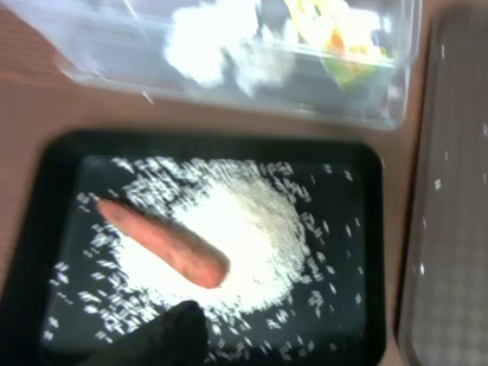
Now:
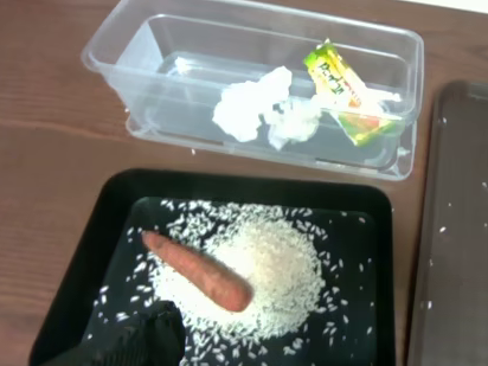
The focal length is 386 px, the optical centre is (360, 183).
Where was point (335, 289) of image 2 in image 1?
[321, 257]
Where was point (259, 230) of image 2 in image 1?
[234, 193]
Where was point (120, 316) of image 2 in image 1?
[86, 298]
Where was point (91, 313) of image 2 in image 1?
[49, 294]
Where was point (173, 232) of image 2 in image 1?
[134, 199]
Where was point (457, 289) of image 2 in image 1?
[452, 250]
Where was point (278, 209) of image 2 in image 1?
[252, 164]
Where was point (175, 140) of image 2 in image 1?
[124, 83]
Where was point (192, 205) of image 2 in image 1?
[150, 163]
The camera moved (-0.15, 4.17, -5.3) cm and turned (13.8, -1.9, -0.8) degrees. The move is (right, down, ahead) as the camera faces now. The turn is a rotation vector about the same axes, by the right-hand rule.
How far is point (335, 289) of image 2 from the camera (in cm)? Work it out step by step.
Match in image 1: (321, 257)
Lens distortion: small
Corrected for the turn = (321, 257) rotated by (-13.8, 1.9, 0.8) degrees = (330, 359)
Shift in y = 359 - 289 = 70 px
Pixels from centre = 359 - 183 = 176 px
Depth = (focal length * move down - pixels from centre * move ahead) / shift = (386 * 4.17 - 176 * (-5.3)) / 70 = (1609.62 - (-932.8)) / 70 = 2542.42 / 70 = 36.3 cm
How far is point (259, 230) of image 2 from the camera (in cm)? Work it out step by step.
Match in image 1: (234, 193)
Lens distortion: small
Corrected for the turn = (234, 193) rotated by (-13.8, 1.9, 0.8) degrees = (243, 286)
Shift in y = 286 - 230 = 56 px
Pixels from centre = 286 - 183 = 103 px
Depth = (focal length * move down - pixels from centre * move ahead) / shift = (386 * 4.17 - 103 * (-5.3)) / 56 = (1609.62 - (-545.9)) / 56 = 2155.52 / 56 = 38.5 cm
